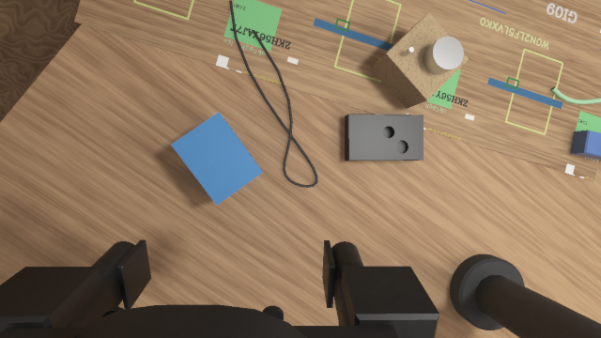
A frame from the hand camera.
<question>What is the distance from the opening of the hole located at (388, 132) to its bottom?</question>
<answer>~0.4 in.</answer>
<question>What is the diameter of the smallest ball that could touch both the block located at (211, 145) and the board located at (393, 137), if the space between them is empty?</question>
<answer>~3.9 in.</answer>
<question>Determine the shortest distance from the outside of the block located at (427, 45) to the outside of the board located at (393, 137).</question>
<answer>~0.4 in.</answer>
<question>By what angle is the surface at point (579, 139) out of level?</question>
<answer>~90°.</answer>
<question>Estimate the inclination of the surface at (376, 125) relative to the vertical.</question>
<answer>~90°.</answer>
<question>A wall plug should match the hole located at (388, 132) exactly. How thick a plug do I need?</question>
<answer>~0.6 in.</answer>
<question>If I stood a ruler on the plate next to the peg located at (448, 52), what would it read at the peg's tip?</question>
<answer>~0.8 in.</answer>
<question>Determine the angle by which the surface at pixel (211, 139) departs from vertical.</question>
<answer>~90°.</answer>
